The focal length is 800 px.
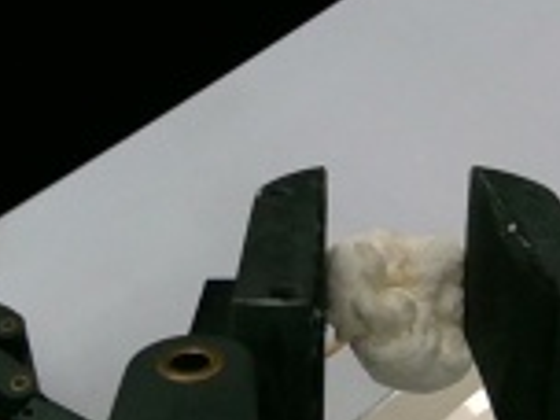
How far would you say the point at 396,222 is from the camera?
35.5 cm

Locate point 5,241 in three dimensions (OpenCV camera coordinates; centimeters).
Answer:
(-17.1, 1.9, 51.4)

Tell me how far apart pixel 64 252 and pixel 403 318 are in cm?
40.5

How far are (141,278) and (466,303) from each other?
33.5 cm

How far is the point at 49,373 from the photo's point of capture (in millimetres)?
386

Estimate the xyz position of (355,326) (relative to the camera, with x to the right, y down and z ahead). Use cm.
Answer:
(0.9, 1.3, 9.1)

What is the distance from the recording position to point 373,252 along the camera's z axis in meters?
0.092

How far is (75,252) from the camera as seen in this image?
46.4 cm

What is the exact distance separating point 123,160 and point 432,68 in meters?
0.212

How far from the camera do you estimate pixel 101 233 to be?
46.6 cm

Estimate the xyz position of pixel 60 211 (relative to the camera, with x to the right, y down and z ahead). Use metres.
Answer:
(-0.136, 0.001, 0.510)

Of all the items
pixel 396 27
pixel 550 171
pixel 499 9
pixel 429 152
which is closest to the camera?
pixel 550 171

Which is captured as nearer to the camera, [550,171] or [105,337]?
[550,171]

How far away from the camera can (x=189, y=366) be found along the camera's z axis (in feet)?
0.238

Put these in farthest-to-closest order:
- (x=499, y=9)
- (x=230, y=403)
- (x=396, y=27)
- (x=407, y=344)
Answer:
(x=396, y=27) > (x=499, y=9) > (x=407, y=344) > (x=230, y=403)

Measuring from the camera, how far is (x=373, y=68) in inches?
18.64

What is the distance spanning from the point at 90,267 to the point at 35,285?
0.036 m

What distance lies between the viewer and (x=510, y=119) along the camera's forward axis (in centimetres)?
37.5

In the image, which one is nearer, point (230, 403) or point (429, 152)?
point (230, 403)

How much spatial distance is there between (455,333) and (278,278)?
0.079 feet

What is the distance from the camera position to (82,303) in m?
0.419

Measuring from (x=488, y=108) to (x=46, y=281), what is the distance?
0.840 feet

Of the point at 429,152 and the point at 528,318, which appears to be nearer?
the point at 528,318
